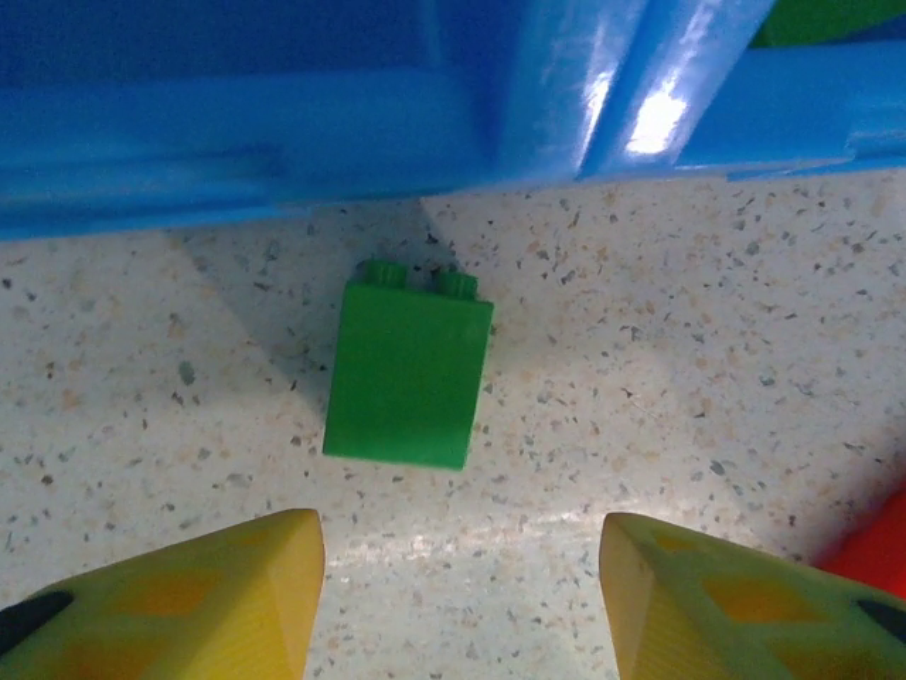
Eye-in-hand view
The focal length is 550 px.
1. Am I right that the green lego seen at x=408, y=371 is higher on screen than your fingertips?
Yes.
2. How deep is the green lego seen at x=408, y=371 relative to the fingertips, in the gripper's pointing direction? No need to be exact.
0.03 m.
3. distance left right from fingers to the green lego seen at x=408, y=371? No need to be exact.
Left 0.01 m.
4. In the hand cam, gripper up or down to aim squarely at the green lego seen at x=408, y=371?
Up.
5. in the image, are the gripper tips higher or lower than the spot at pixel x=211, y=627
Higher.
